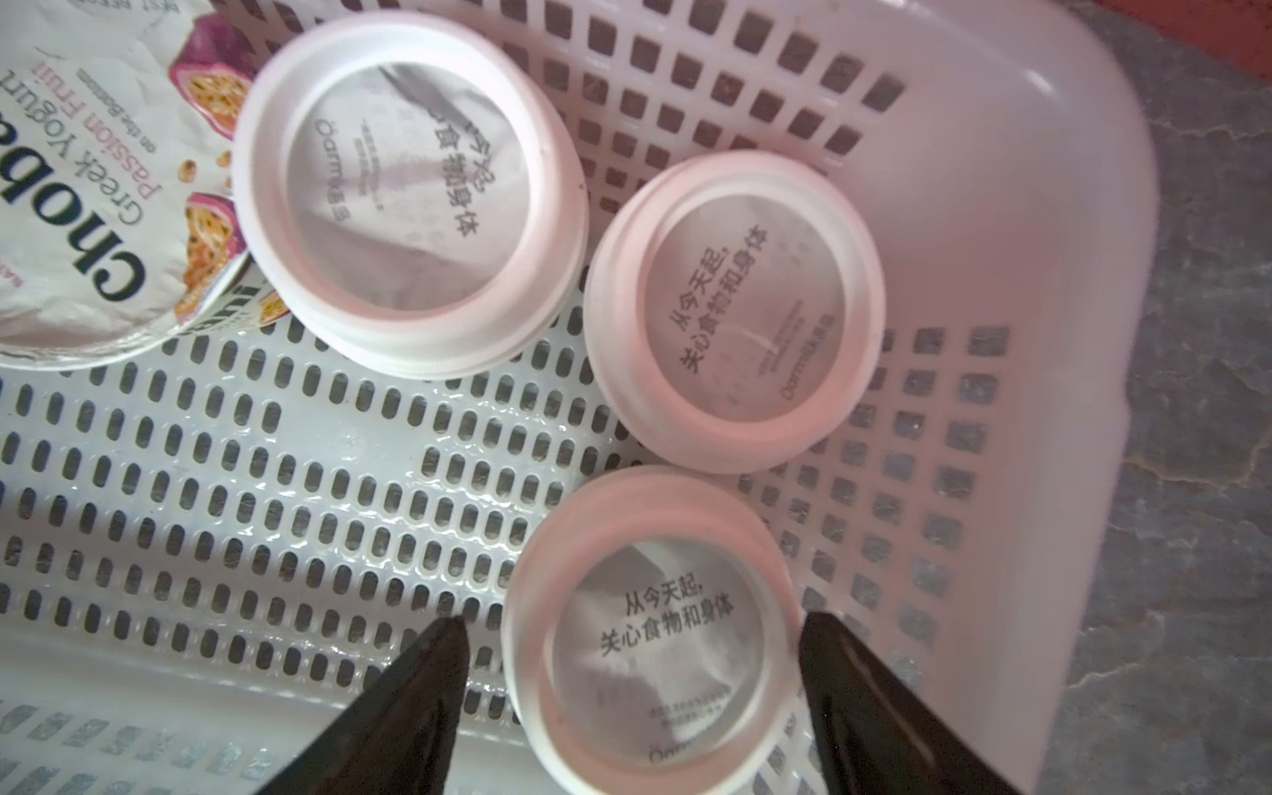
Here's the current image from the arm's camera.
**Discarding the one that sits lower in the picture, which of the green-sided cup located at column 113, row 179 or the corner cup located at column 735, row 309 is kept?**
The green-sided cup.

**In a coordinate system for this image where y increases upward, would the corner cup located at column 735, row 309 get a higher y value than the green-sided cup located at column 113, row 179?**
No.

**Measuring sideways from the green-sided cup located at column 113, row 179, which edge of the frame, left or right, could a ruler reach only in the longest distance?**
Right.

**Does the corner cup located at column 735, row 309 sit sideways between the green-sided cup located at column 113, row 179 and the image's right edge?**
Yes.

